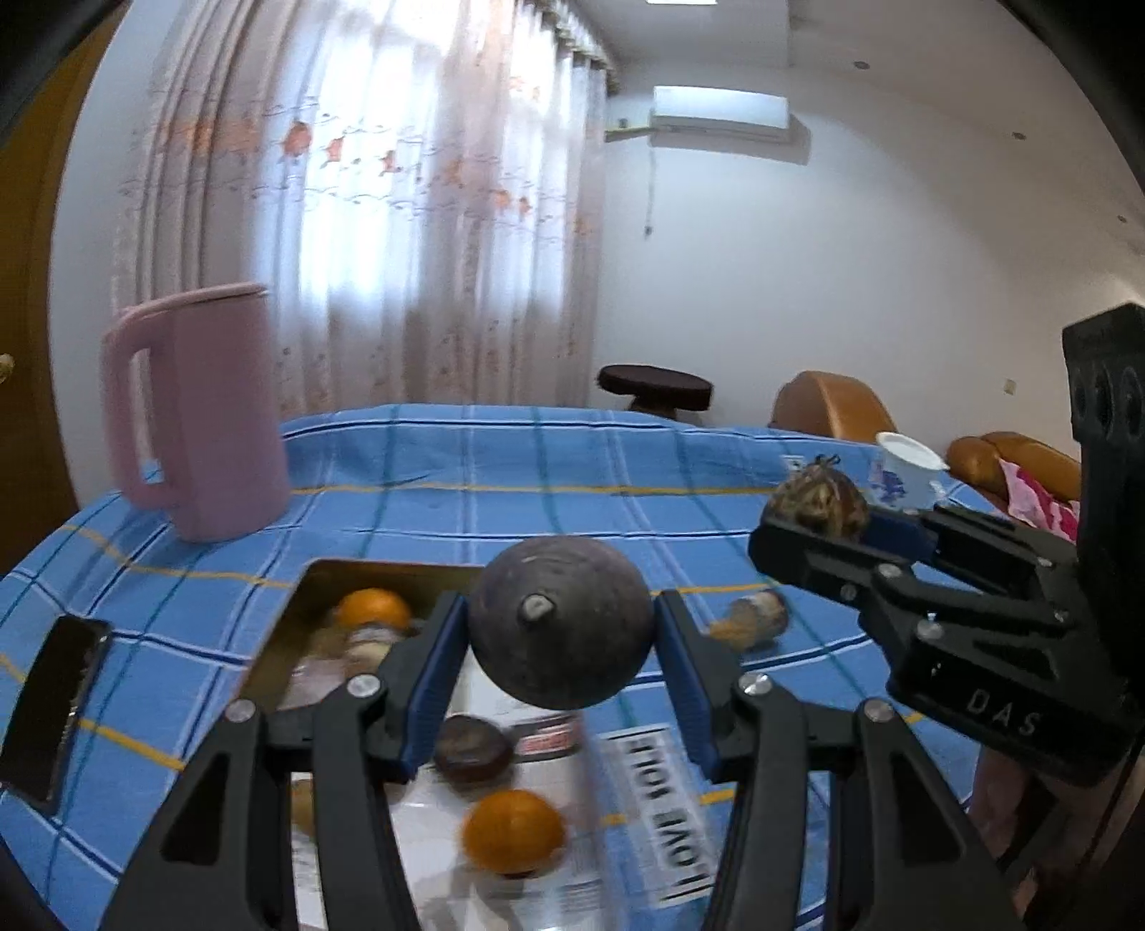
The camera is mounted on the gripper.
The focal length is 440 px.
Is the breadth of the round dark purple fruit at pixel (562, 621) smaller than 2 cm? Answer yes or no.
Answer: No.
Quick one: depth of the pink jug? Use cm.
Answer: 27.5
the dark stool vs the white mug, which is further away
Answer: dark stool
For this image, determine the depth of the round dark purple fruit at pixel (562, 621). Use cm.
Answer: 9.5
